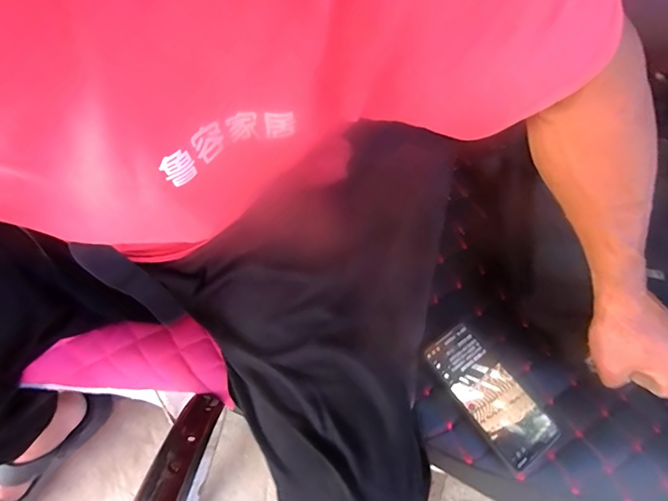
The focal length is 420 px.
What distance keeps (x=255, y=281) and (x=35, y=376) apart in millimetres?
308

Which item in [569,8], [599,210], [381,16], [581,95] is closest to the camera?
[381,16]

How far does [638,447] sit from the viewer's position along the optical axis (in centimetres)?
46.3

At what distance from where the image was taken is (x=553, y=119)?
325 millimetres

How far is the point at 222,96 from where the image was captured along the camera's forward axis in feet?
0.671

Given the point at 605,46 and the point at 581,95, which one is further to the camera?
the point at 581,95

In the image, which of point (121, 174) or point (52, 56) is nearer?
point (52, 56)

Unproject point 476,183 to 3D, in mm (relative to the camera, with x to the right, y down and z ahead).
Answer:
(210, -99, 619)

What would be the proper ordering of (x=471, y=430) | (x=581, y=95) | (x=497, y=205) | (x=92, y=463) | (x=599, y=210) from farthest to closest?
(x=92, y=463)
(x=497, y=205)
(x=471, y=430)
(x=599, y=210)
(x=581, y=95)

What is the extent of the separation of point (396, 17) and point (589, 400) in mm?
498

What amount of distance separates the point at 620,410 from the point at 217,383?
0.467 meters

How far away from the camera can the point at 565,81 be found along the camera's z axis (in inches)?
10.37

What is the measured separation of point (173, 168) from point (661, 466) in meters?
0.569

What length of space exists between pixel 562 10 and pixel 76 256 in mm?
453

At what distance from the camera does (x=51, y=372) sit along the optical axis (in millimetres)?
480

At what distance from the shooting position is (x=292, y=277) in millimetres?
367

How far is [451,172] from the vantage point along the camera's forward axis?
63.1 cm

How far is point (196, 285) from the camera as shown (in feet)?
1.399

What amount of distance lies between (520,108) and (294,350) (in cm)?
23.9

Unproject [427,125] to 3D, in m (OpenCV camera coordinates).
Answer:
(0.067, -0.089, 0.300)

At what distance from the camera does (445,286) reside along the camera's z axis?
1.837ft

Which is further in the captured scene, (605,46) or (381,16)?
(605,46)

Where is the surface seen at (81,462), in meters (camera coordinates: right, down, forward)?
(-0.451, 0.379, 0.747)
